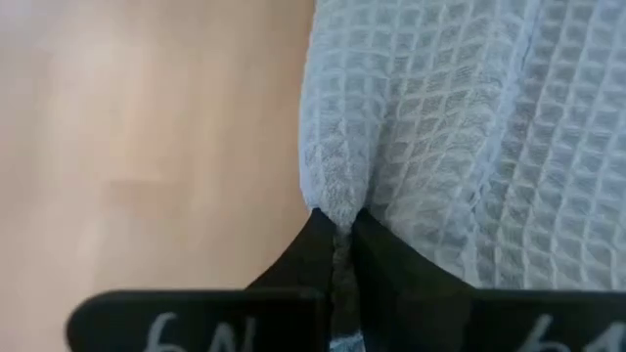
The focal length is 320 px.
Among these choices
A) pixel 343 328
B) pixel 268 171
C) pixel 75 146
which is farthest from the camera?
pixel 75 146

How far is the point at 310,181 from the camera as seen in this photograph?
0.095 m

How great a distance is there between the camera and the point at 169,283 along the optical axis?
12.1cm

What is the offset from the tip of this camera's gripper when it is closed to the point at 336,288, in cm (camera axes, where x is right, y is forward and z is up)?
(-0.4, -2.2, -1.3)

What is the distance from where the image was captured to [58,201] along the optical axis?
5.43 inches

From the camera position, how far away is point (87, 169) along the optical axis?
0.136 m

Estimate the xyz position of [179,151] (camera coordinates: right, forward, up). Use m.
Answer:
(-0.053, 0.125, 0.009)

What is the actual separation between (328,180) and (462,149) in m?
0.041

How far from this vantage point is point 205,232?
120mm

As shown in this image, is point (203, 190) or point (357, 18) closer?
point (357, 18)

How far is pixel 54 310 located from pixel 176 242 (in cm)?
6.6

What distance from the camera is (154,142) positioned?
129mm

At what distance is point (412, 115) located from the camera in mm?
98

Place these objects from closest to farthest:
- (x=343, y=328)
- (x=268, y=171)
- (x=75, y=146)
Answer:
(x=343, y=328) < (x=268, y=171) < (x=75, y=146)

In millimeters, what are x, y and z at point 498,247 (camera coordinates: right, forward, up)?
(59, 101, -23)

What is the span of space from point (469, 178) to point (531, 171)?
0.021 m

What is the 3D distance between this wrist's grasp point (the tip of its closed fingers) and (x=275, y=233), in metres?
0.025

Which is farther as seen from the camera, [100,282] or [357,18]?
[100,282]

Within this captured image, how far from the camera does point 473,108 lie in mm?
95

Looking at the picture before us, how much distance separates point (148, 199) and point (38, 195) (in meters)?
0.059

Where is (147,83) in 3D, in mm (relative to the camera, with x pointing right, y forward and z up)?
(-70, 132, 38)

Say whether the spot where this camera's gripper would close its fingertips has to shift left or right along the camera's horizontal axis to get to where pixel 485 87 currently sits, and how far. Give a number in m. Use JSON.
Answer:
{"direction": "right", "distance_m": 0.041}

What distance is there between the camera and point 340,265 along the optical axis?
9.2cm

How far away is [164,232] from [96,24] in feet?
0.329

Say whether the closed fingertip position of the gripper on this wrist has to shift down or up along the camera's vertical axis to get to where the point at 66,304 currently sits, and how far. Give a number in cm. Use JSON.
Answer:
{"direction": "down", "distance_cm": 3.6}

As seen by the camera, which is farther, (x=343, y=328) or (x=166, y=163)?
(x=166, y=163)
